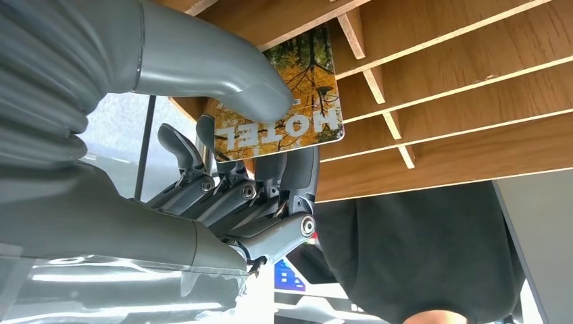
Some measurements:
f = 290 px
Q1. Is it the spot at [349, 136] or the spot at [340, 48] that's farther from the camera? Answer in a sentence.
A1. I'd go with the spot at [349, 136].

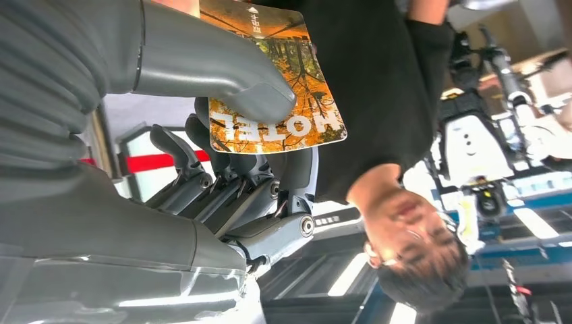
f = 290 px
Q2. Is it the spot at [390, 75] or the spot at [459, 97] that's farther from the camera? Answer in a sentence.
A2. I'd go with the spot at [459, 97].

